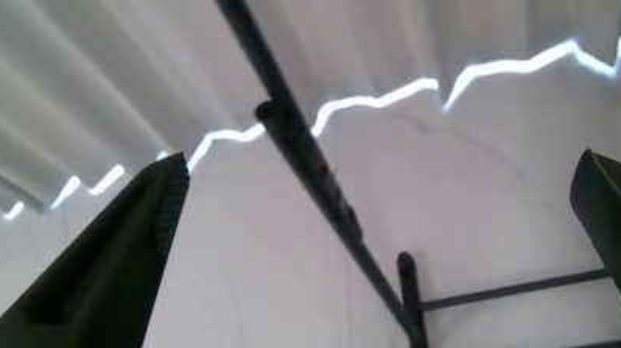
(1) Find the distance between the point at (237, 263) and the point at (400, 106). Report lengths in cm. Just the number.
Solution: 61.3
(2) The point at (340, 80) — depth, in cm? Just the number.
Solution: 142.2
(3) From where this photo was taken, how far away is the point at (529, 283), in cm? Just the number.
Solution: 102.0
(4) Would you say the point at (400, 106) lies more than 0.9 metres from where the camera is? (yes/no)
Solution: Yes
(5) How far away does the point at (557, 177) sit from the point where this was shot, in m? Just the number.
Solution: 1.133
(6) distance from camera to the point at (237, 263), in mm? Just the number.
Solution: 1308
